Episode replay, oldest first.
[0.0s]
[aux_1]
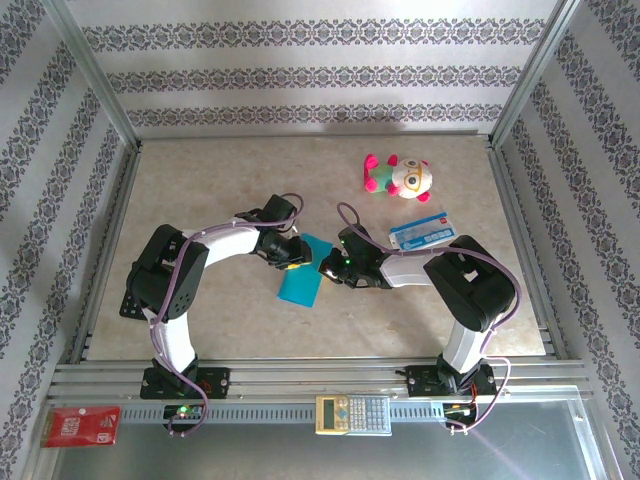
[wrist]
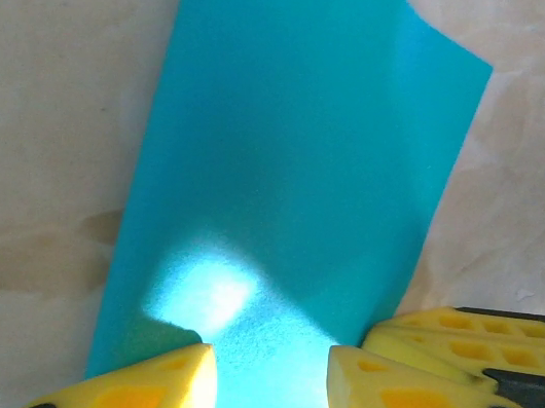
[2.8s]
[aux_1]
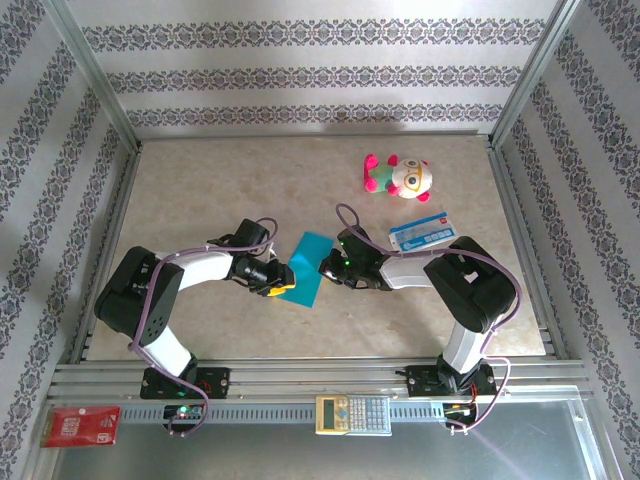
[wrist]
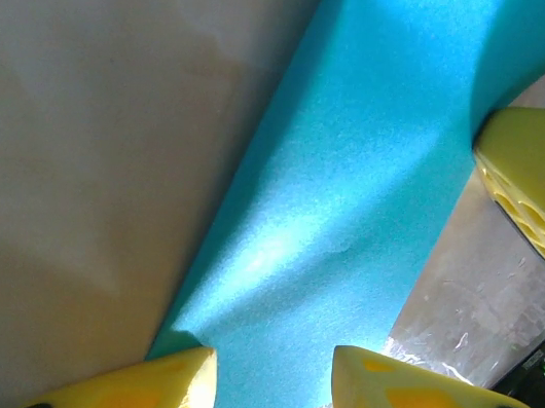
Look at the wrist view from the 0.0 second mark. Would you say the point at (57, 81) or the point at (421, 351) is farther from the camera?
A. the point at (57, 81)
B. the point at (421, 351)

B

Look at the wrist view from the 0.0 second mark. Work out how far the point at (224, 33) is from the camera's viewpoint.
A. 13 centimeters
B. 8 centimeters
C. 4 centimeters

B

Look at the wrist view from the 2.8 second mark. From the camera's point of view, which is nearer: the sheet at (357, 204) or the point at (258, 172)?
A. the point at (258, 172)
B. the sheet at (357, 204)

A

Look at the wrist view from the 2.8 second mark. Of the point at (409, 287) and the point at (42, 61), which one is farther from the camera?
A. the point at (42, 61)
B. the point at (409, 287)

B

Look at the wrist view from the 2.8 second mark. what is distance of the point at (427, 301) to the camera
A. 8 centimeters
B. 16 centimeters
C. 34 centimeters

B

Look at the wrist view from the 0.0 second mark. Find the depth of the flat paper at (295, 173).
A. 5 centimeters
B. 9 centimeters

B

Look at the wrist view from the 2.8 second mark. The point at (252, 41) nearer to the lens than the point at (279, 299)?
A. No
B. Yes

B

